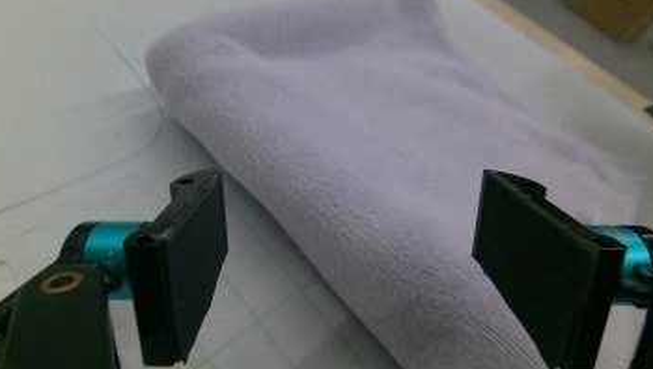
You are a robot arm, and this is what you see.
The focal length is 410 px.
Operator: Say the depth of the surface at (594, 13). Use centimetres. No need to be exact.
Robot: ~254 centimetres.
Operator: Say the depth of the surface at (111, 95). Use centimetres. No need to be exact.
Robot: ~17 centimetres.
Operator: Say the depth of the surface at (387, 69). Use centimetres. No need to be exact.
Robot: ~20 centimetres.
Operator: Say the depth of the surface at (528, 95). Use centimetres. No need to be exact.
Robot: ~30 centimetres.
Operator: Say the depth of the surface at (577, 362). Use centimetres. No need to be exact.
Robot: ~7 centimetres.
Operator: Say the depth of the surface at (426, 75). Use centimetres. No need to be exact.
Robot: ~21 centimetres.
